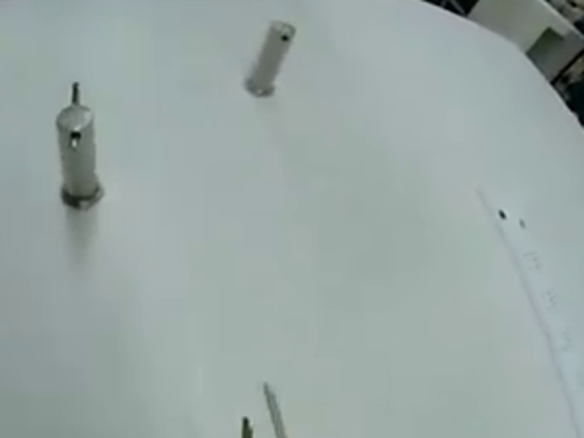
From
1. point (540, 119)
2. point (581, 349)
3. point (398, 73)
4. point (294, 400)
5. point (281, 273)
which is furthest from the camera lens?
point (540, 119)

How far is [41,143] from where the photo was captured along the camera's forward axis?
24.0 cm

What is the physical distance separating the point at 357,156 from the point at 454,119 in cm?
19.0

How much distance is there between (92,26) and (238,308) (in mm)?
303

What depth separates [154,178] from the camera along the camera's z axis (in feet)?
0.835

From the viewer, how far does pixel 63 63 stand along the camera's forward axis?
0.290m

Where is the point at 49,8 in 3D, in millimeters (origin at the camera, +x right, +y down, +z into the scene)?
(-230, -233, 333)

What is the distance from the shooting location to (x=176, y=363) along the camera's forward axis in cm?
19.5

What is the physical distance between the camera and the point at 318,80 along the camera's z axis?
1.255 feet

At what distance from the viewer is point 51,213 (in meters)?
0.215

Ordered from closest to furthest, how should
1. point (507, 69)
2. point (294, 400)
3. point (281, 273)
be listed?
point (294, 400)
point (281, 273)
point (507, 69)

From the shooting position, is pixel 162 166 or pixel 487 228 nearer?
pixel 162 166

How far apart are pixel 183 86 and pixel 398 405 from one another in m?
0.279

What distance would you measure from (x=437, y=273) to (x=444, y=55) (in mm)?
415

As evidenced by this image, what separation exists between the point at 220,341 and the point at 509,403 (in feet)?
0.738

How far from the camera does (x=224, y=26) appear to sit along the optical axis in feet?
1.278

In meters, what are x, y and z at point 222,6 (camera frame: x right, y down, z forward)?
(-0.067, -0.241, 0.416)

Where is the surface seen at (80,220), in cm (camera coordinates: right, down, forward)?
(-12.2, -0.3, 21.9)

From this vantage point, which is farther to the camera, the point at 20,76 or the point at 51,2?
the point at 51,2

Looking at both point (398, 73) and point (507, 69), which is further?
point (507, 69)

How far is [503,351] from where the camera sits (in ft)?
0.941

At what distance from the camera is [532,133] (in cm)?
55.5

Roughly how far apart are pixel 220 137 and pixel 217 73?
81 mm
